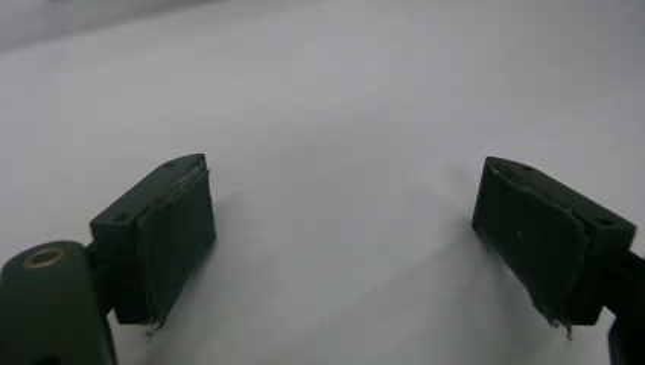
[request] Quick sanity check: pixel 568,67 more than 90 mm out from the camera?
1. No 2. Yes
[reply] 2
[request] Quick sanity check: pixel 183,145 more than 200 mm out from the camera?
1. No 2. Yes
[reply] 1
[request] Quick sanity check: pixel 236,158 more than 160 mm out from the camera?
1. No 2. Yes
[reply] 1
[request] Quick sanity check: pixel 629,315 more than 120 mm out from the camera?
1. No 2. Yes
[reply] 1
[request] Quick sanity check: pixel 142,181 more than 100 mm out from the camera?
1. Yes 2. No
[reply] 2
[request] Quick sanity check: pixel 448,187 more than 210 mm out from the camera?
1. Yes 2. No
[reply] 2
